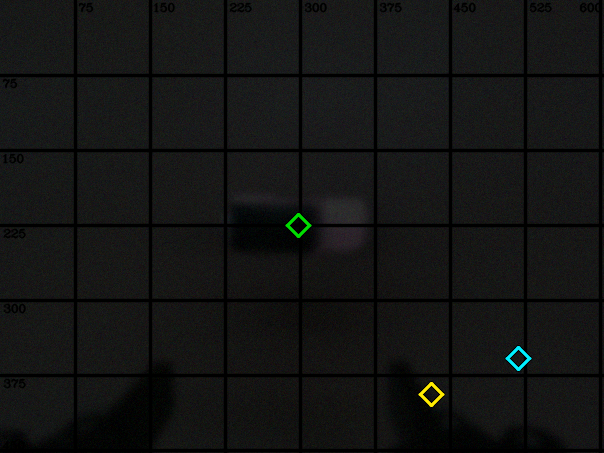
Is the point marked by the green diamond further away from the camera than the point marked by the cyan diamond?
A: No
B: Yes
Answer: A
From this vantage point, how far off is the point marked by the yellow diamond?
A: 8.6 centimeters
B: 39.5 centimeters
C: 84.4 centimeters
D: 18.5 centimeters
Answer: B
